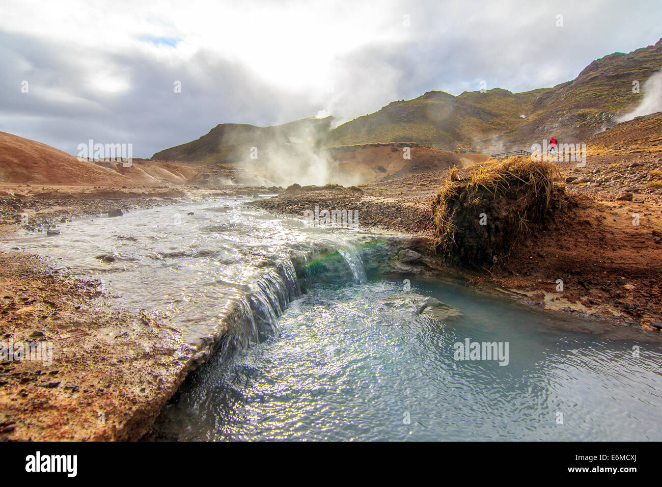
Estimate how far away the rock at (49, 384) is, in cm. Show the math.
Edge pixels: (37, 384), (59, 384)
Real span: about 16.1 cm
Span in pixels = 59 - 37 = 22 px
Focal length: about 290 px
Distance from the camera = focal length * real span / span in pixels = 290 * 16.1 / 22 = 212.2 cm
